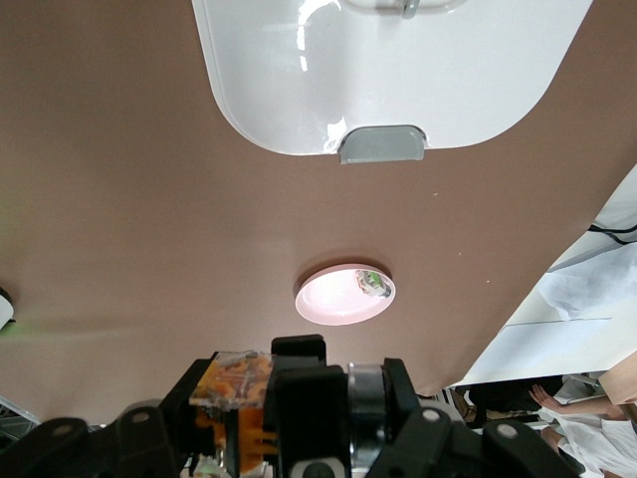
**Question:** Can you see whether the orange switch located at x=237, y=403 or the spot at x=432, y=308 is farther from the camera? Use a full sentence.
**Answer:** Between the orange switch located at x=237, y=403 and the spot at x=432, y=308, the object deeper in the scene is the spot at x=432, y=308.

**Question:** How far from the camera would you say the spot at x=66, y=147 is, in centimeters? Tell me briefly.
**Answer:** The depth of the spot at x=66, y=147 is 42.9 cm.

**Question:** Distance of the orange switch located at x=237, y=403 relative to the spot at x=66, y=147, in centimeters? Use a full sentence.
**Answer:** The segment joining the spot at x=66, y=147 and the orange switch located at x=237, y=403 has a length of 43.5 cm.

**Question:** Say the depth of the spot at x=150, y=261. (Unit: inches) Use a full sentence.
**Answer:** The range from the camera to the spot at x=150, y=261 is 23.4 in.

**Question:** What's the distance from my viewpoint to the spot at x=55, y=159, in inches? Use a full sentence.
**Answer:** In this image, the depth of the spot at x=55, y=159 is roughly 17.3 in.

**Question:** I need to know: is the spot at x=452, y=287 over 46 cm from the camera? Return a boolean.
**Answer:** true

